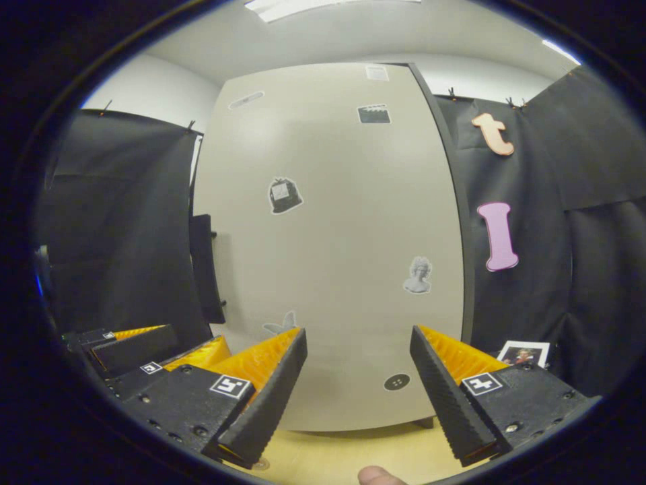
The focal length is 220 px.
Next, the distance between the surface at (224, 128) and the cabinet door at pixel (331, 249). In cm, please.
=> 30.4 cm
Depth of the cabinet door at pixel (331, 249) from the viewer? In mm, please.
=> 261 mm
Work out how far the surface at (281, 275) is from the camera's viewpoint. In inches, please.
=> 10.6 in
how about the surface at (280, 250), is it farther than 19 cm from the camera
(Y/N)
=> Y
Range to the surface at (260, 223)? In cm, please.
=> 27.7 cm
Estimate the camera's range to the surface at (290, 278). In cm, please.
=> 26.8 cm
